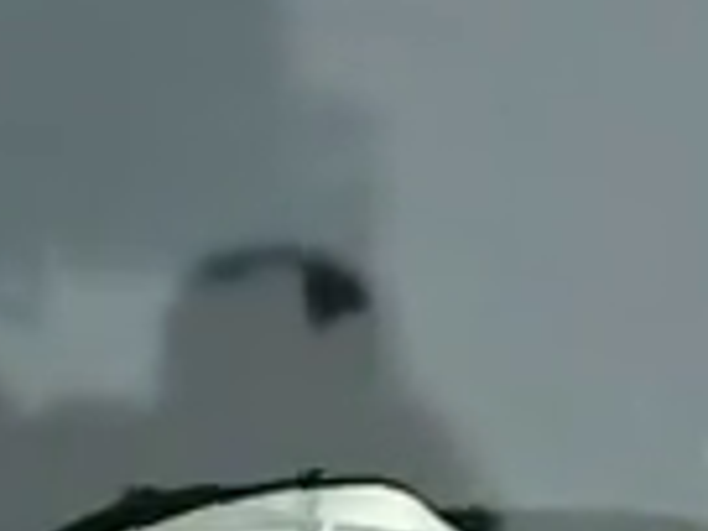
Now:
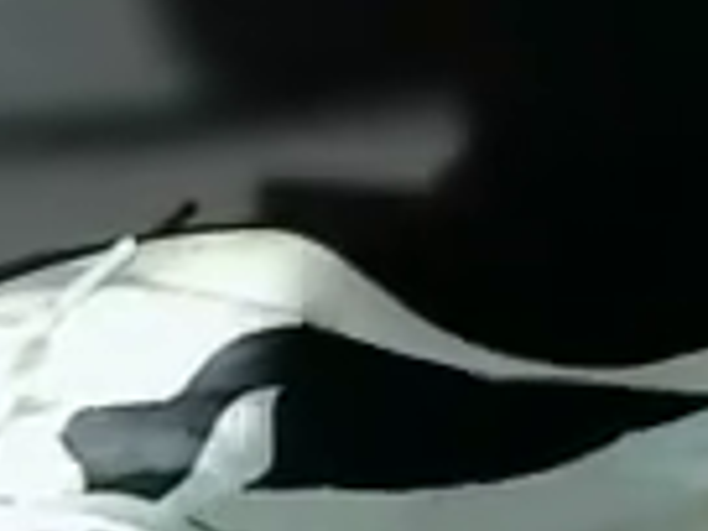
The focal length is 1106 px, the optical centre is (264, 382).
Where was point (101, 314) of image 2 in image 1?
out of view
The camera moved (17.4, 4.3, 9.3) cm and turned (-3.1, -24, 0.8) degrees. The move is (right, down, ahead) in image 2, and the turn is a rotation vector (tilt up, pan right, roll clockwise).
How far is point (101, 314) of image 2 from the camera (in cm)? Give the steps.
In image 1: out of view, so can't triangulate
Depth ≈ 18.3 cm
